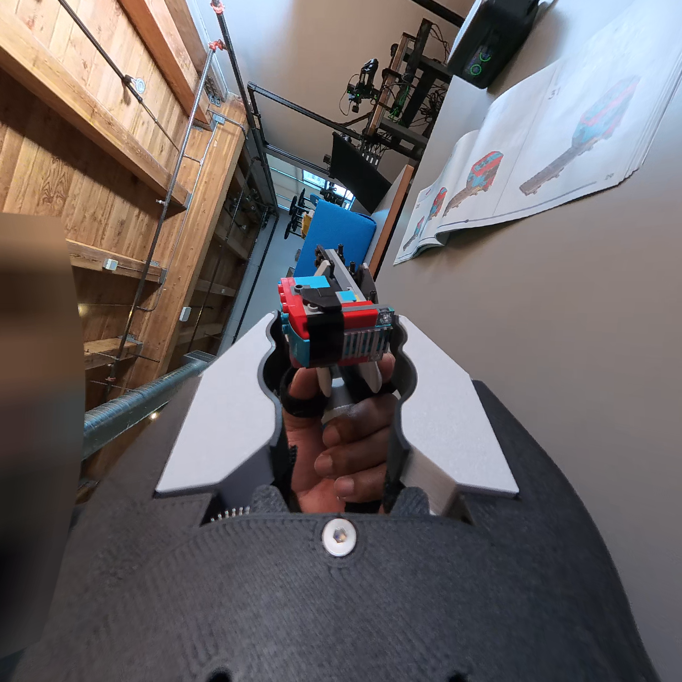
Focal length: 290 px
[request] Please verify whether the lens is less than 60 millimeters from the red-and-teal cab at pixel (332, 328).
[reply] No.
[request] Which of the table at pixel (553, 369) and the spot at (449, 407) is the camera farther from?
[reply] Of the table at pixel (553, 369) and the spot at (449, 407), the one with the larger depth is the table at pixel (553, 369).
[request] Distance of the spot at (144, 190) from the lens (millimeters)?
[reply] The spot at (144, 190) has a depth from the camera of 3791 millimeters.
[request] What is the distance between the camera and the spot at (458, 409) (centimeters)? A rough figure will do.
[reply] The spot at (458, 409) appears at a camera distance of 8 centimeters.
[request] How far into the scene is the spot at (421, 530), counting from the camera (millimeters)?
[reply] Along the camera's viewing axis, the spot at (421, 530) is 52 millimeters out.
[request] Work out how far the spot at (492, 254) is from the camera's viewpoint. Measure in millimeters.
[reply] Relative to the camera, the spot at (492, 254) sits at a depth of 223 millimeters.
